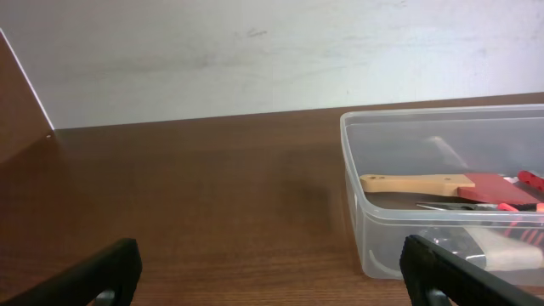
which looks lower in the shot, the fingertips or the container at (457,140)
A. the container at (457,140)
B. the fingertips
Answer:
B. the fingertips
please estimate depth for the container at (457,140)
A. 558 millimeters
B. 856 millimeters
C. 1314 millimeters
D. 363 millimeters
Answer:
D. 363 millimeters
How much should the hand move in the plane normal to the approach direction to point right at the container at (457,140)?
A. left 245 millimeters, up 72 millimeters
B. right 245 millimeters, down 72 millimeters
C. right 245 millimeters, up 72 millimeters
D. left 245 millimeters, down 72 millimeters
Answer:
B. right 245 millimeters, down 72 millimeters
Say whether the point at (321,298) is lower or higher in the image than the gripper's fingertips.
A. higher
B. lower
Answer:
B. lower
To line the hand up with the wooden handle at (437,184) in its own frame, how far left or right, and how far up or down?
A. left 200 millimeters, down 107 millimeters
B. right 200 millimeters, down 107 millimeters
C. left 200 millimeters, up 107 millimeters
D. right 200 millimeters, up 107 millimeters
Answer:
B. right 200 millimeters, down 107 millimeters
